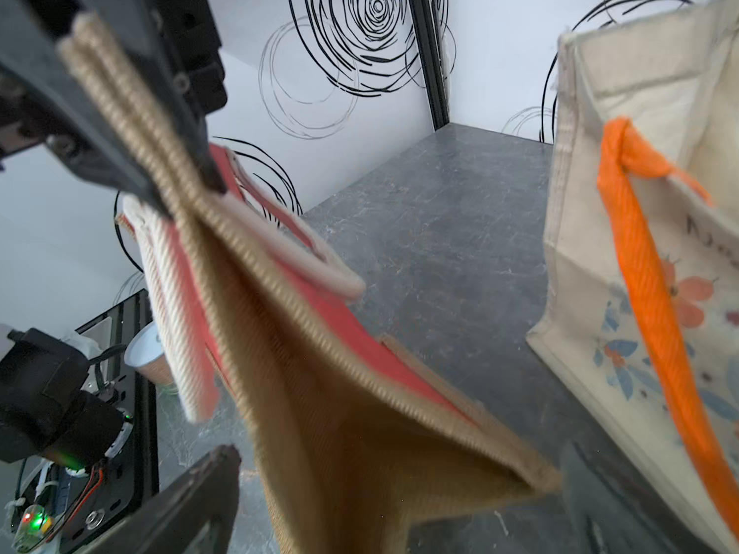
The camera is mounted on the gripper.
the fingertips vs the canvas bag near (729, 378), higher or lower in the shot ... Lower.
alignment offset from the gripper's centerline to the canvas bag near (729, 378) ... 18.2 centimeters right, 4.5 centimeters down.
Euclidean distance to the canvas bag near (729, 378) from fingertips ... 20.3 centimeters.
